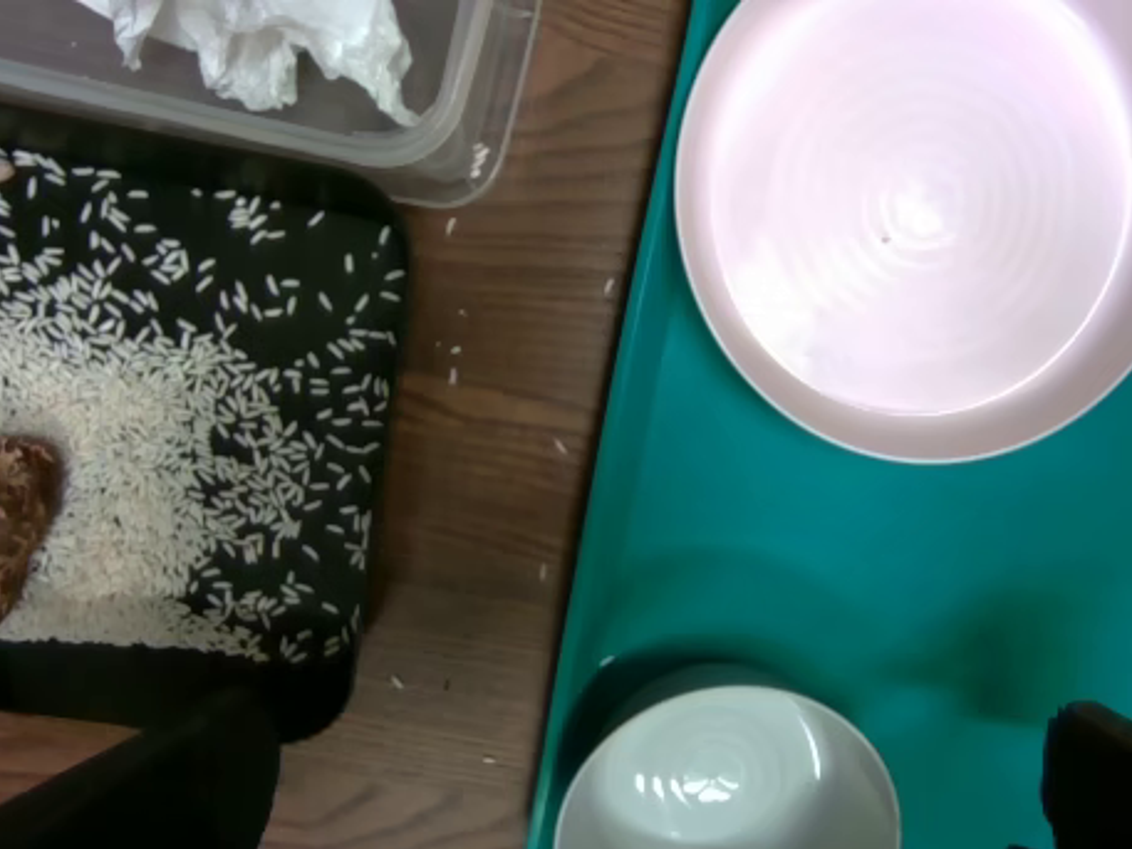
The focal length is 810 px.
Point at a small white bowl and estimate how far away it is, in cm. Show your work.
Location: (729, 793)
Endpoints: (570, 788), (892, 788)
Size in the image = 892 − 570 = 322 px
Actual size ≈ 11.6 cm
Depth = focal length × actual size / size in the image = 810 × 11.6 / 322 = 29.2 cm
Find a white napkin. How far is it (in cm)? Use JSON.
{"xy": [251, 60], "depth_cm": 24.3}
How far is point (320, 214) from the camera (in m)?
0.275
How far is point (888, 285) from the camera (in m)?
0.294
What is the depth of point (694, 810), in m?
0.321
